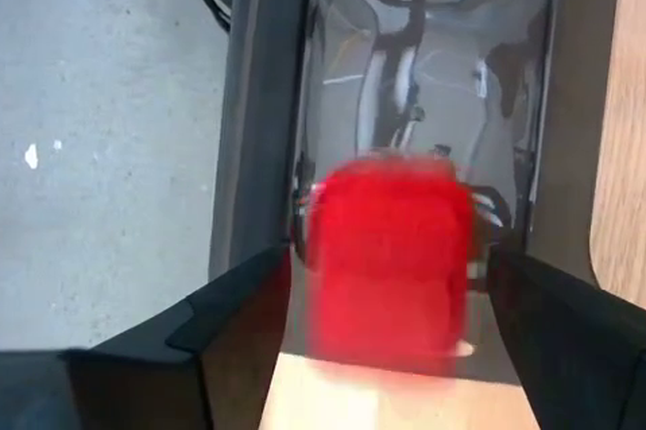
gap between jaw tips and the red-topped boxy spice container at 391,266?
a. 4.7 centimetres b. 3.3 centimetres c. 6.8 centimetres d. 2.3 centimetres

b

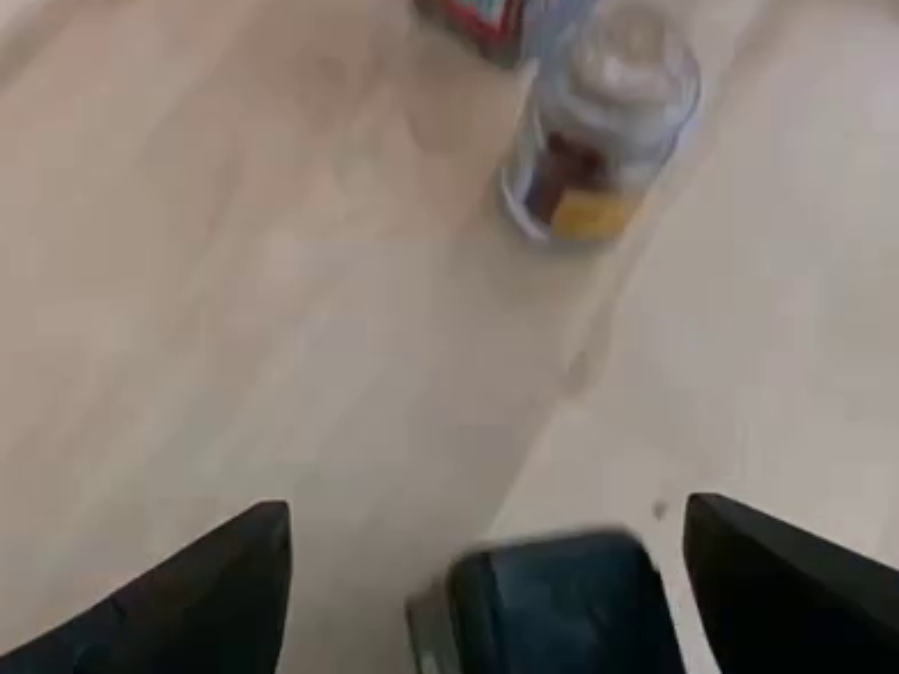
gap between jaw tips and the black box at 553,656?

2.1 centimetres

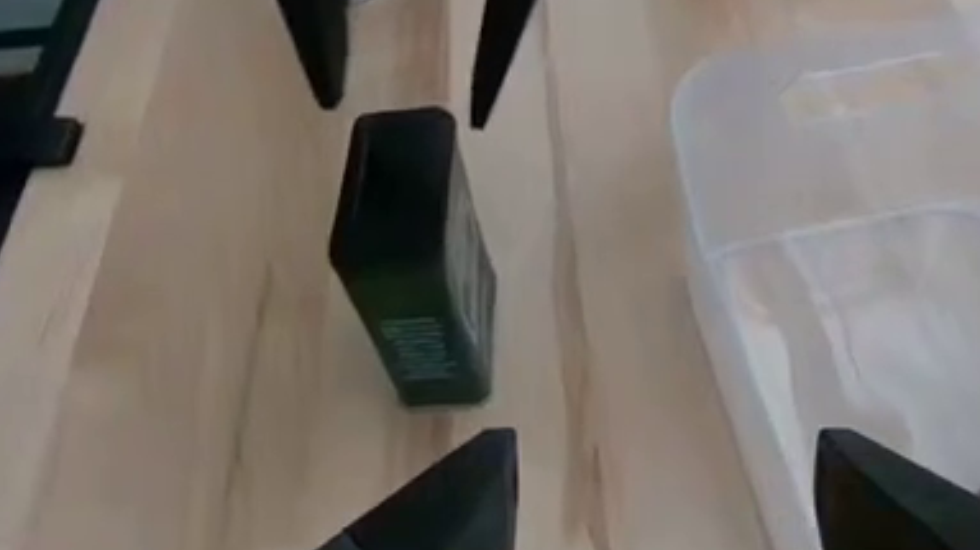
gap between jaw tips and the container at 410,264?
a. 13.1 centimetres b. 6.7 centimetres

a

